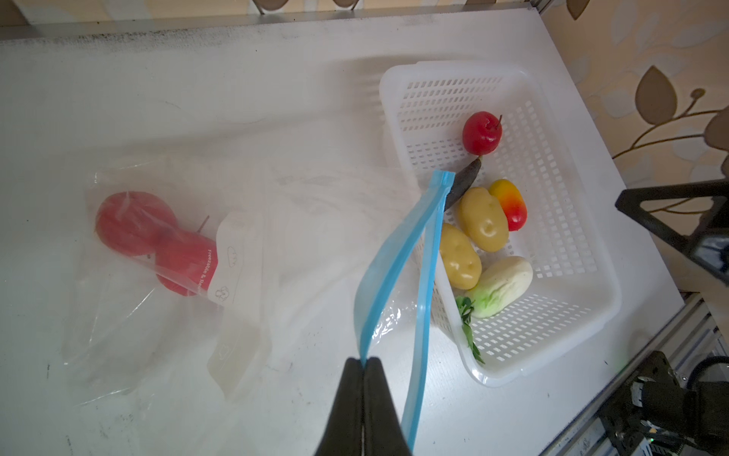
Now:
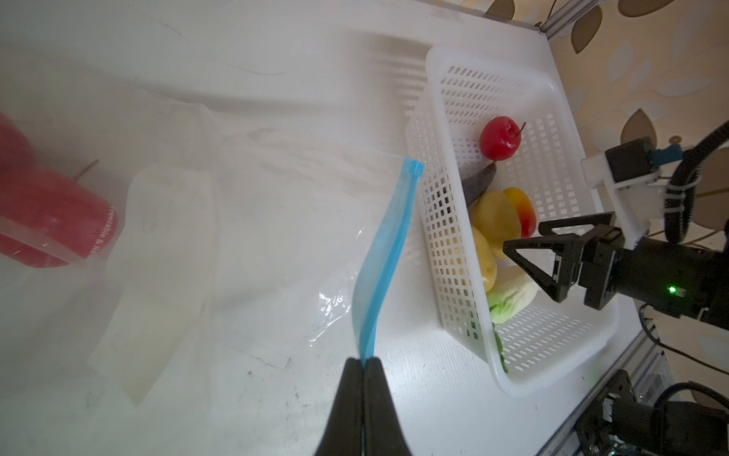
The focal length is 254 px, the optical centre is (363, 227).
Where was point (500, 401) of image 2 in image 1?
[505, 391]
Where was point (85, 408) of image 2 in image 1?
[137, 410]
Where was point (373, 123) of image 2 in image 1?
[351, 143]
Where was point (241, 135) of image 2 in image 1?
[234, 179]
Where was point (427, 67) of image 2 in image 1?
[381, 90]
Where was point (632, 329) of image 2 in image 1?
[671, 306]
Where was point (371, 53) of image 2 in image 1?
[344, 78]
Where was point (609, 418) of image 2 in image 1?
[639, 403]
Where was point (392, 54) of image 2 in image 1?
[365, 75]
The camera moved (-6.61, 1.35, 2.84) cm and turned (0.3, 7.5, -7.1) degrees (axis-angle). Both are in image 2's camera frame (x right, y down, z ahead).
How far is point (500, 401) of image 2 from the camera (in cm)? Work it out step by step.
Match in image 1: (505, 391)
Lens distortion: small, but non-square pixels can throw off triangulation
Depth by eye ≈ 35.7 cm
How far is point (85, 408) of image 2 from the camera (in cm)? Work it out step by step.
Match in image 1: (137, 410)
Lens distortion: small, but non-square pixels can throw off triangulation
Depth by eye ≈ 18.7 cm
